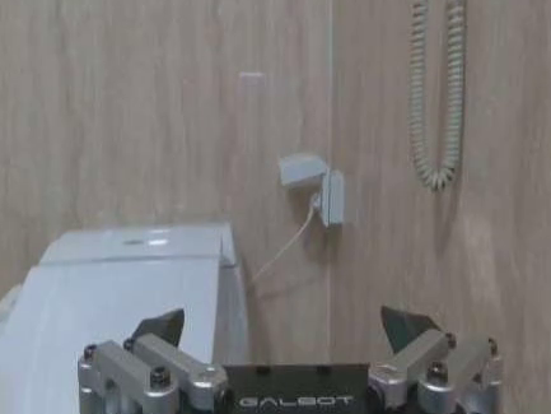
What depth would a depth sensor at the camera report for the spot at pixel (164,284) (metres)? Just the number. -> 0.745
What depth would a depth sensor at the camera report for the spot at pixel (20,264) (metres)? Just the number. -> 1.054
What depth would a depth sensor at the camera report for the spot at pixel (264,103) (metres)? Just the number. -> 1.081
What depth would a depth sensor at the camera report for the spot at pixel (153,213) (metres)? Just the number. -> 1.088
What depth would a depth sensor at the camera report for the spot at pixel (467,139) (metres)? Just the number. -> 0.454
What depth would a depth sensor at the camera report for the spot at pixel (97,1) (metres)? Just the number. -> 1.038
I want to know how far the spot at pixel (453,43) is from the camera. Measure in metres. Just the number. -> 0.440
